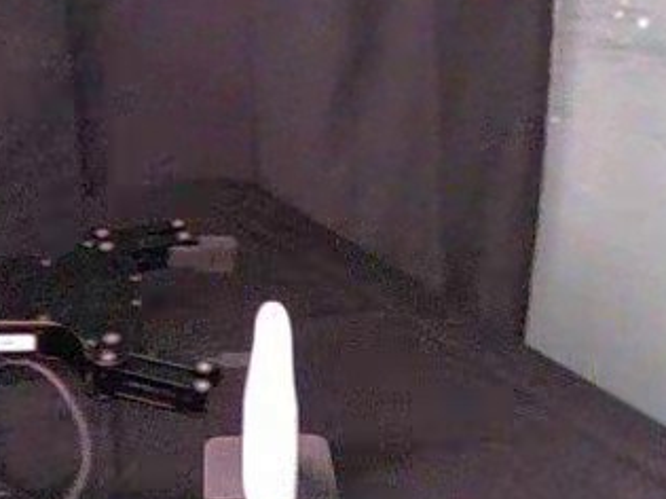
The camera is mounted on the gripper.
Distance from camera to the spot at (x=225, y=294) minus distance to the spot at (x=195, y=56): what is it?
-0.180 m
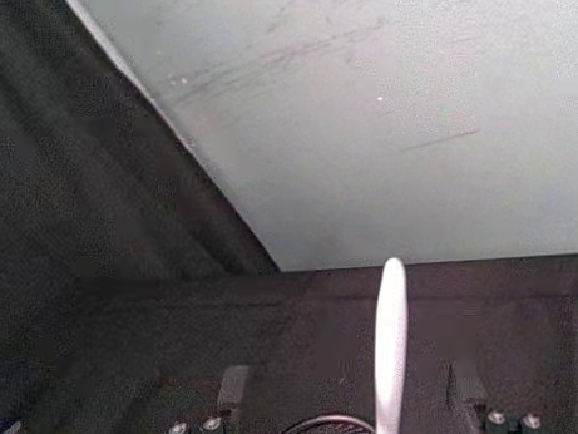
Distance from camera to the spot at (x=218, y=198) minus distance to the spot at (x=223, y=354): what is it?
0.482 m
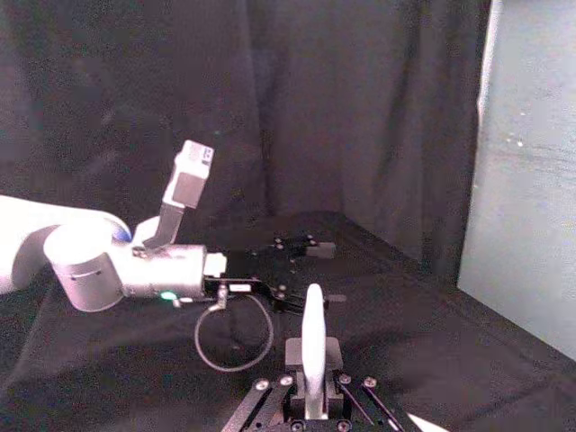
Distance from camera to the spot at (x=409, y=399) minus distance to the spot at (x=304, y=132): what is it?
-0.445 m
